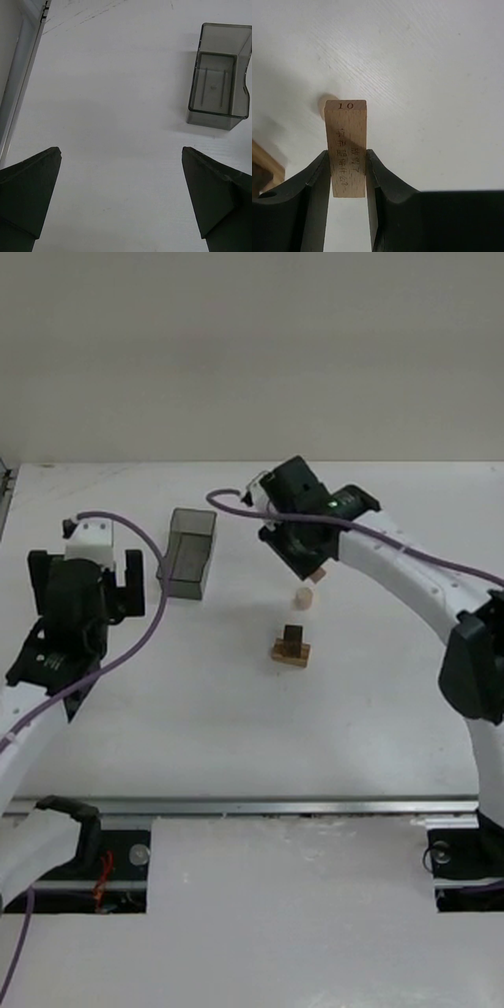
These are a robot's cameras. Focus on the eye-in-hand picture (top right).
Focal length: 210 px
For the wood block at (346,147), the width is 0.02 m.
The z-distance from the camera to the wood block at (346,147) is 0.13 m.
